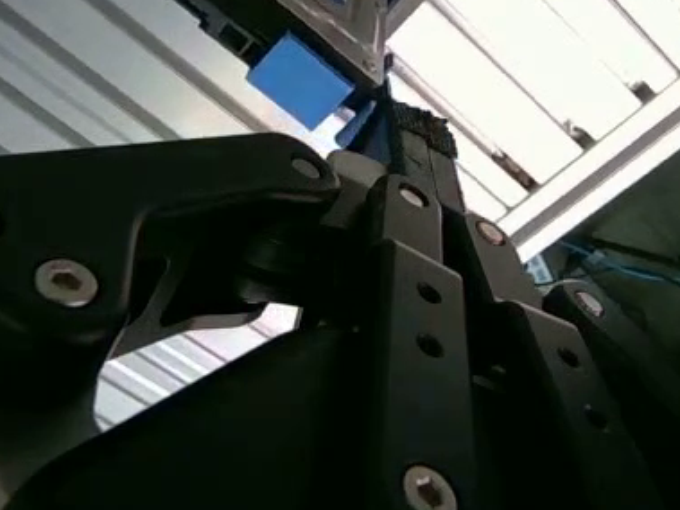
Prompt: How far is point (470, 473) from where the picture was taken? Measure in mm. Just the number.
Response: 70

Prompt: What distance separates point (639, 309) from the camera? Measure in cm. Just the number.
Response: 148.7

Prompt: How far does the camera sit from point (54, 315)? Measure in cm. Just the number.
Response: 7.1

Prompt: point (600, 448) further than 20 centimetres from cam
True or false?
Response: False.

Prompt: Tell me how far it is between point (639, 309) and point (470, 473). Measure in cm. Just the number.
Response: 154.6

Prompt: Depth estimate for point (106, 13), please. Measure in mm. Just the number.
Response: 363

